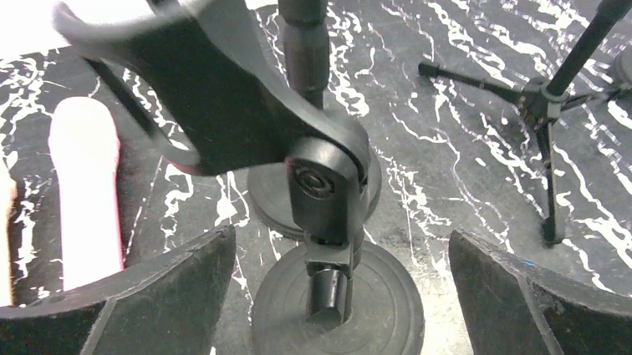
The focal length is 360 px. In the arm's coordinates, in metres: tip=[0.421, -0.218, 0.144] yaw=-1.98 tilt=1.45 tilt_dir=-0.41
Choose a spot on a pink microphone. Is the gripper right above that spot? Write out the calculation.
Pink microphone: pixel (84, 142)
Spot straight below the gripper: (341, 235)
Error right in the picture ≈ -0.190 m
Error up in the picture ≈ 0.109 m
Picture right, in the arm's axes = (cos(yaw), sin(yaw)) = (cos(-1.98), sin(-1.98)) = (-0.398, -0.917)
Picture up, in the arm's axes = (-sin(yaw), cos(yaw)) = (0.917, -0.398)
Move = error right * picture right + error up * picture up = -0.190 * (-0.398, -0.917) + 0.109 * (0.917, -0.398) = (0.176, 0.131) m
Target = tip + move = (0.421, -0.218) + (0.176, 0.131) = (0.597, -0.087) m
Length of the move = sqrt(0.176^2 + 0.131^2) = 0.219 m
Lined up (within 0.02 m)? 0.219 >= 0.02, so no
